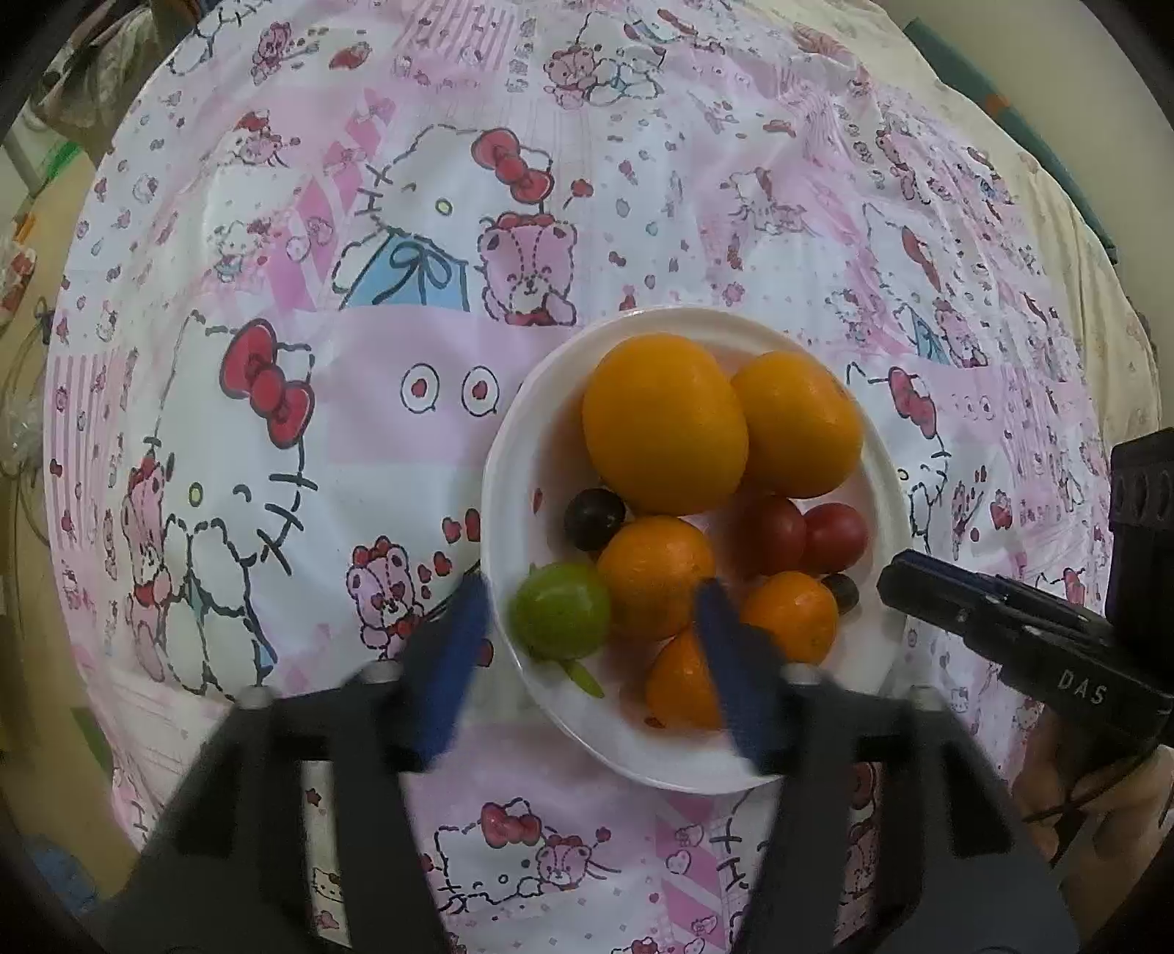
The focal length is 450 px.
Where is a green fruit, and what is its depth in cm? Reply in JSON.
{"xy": [562, 610], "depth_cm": 12.3}
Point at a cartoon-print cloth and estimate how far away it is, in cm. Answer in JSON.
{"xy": [294, 219], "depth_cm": 14.0}
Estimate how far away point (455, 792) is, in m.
0.12
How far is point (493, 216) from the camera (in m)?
0.18
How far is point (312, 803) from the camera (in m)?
0.10
